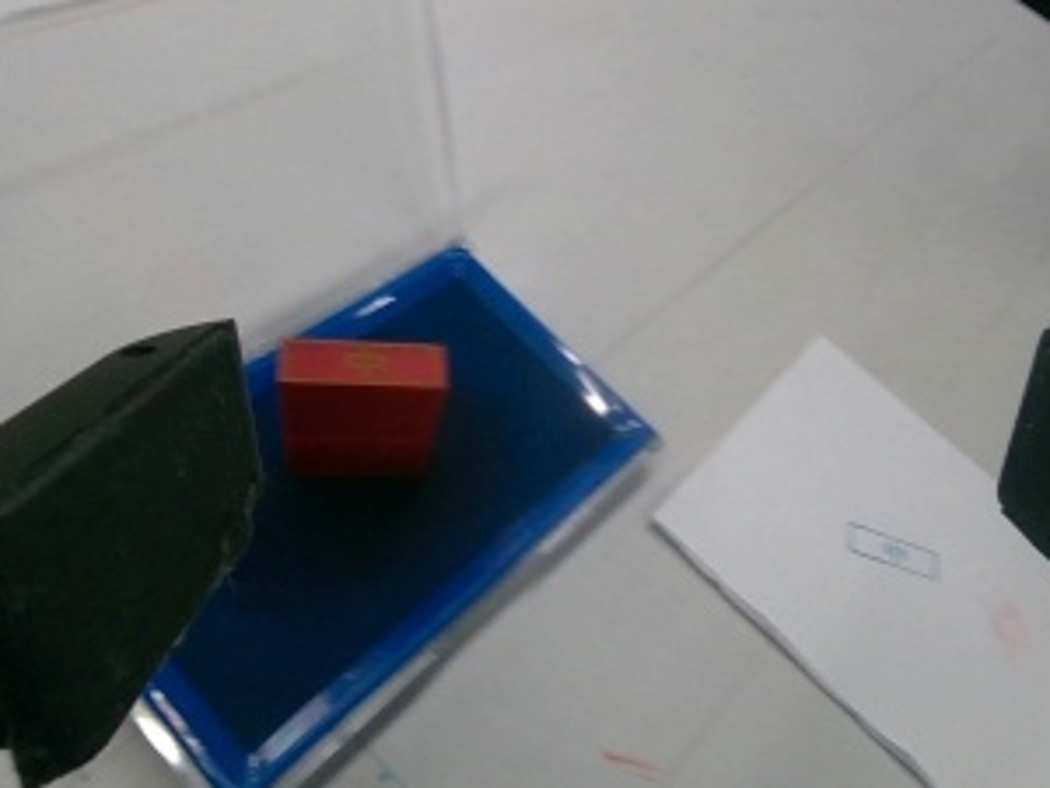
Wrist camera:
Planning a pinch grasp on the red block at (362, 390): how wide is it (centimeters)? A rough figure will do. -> My estimate is 3 cm.
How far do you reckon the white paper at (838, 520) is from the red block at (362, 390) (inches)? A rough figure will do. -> It comes to 6 in.
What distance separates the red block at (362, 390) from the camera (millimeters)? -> That's 150 mm.
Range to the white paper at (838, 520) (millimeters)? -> I'd say 233 mm.
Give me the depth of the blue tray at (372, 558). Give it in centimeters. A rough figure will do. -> Depth: 17 cm.
